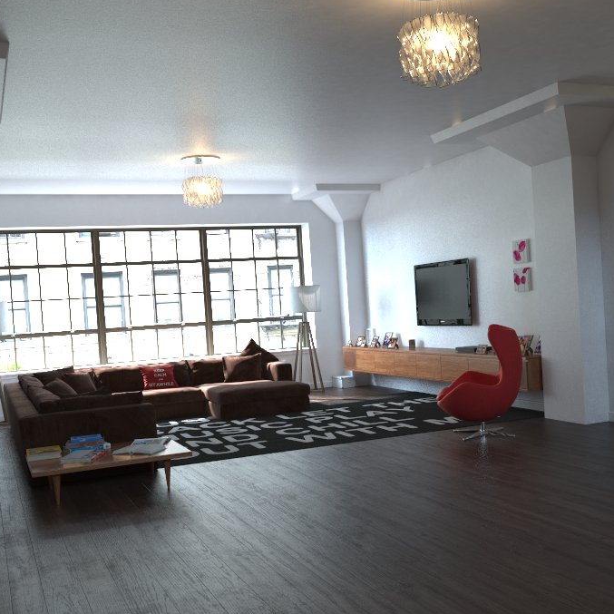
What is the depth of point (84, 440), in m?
6.258
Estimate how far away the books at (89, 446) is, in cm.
627.1
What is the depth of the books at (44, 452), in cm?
608.7
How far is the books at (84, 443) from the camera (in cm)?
627.2
